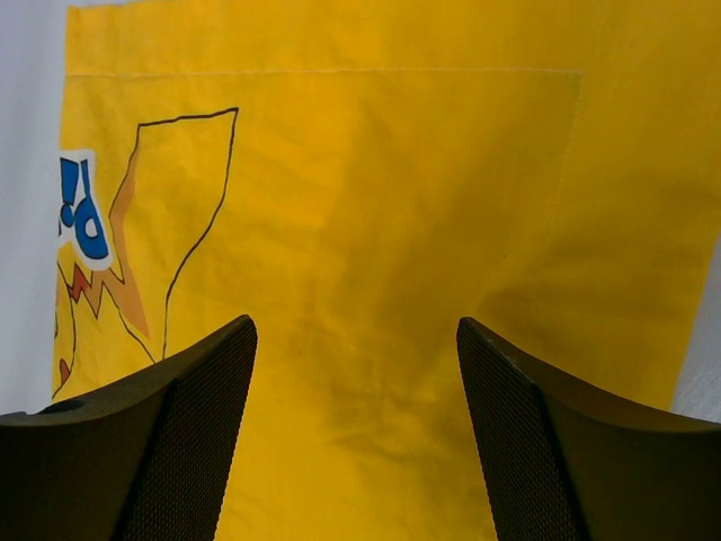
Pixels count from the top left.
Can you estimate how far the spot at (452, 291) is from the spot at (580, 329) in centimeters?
4.2 centimeters.
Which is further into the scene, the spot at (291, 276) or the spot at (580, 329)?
The spot at (291, 276).
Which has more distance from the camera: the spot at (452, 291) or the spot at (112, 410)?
The spot at (452, 291).
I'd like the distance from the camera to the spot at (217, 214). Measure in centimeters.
22.5 centimeters.
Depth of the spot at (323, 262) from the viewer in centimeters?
18.7 centimeters.
